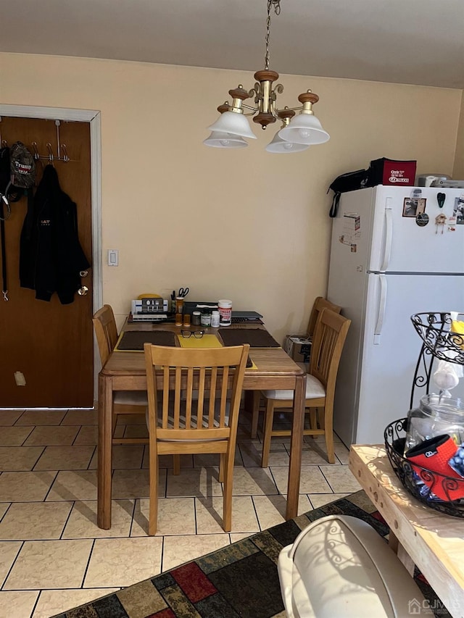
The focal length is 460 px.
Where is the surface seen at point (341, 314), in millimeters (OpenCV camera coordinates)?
(759, 35, 3152)

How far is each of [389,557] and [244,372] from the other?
1.12m

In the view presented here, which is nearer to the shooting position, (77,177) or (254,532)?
(254,532)

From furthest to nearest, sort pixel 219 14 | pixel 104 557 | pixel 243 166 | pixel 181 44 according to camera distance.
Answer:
pixel 243 166 → pixel 181 44 → pixel 219 14 → pixel 104 557

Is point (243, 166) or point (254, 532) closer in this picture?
point (254, 532)

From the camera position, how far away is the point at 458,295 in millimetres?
2826

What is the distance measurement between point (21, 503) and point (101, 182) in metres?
2.08

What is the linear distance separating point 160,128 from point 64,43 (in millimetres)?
750

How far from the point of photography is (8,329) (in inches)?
130

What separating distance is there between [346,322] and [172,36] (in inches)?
76.1

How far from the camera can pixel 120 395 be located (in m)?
2.55

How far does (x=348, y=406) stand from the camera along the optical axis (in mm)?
3016

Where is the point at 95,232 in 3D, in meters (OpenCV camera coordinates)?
(-0.98, -0.55, 3.26)

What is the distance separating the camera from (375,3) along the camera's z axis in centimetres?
215

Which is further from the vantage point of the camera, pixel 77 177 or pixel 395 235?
pixel 77 177

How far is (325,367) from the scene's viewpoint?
2873 millimetres

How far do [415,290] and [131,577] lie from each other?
2154 millimetres

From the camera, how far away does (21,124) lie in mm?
3102

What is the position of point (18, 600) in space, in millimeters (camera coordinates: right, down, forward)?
(-813, 1109, 1736)

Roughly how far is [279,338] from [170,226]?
1185 mm

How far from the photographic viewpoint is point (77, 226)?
3.27 m

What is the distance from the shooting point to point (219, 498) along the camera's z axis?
2441 millimetres

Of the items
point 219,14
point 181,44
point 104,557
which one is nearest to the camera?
point 104,557
